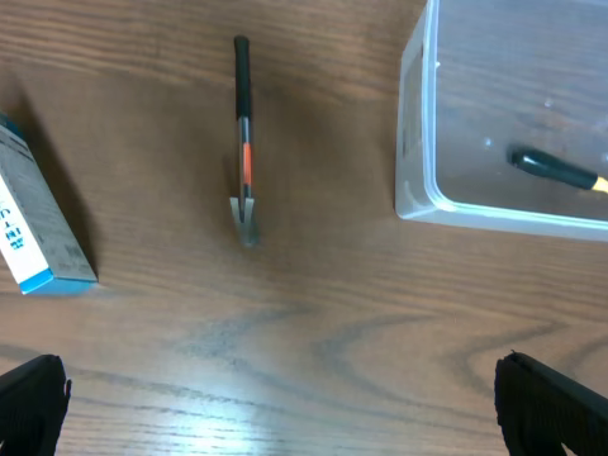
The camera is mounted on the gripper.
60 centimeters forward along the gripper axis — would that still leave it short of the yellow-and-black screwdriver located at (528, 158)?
No
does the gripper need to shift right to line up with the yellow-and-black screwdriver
Yes
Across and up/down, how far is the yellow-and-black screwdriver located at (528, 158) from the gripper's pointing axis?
Right: 21.0 centimeters / down: 3.3 centimeters
